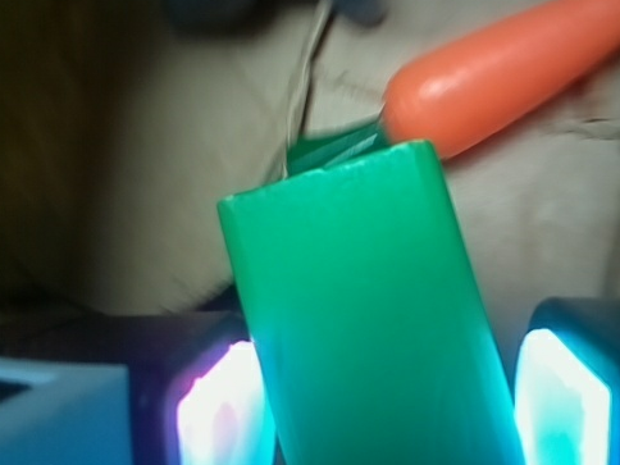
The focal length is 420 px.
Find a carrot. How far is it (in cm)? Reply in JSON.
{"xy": [473, 86], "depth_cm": 11.3}
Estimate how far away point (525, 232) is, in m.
0.134
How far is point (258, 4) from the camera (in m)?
0.149
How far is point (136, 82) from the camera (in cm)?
15.2
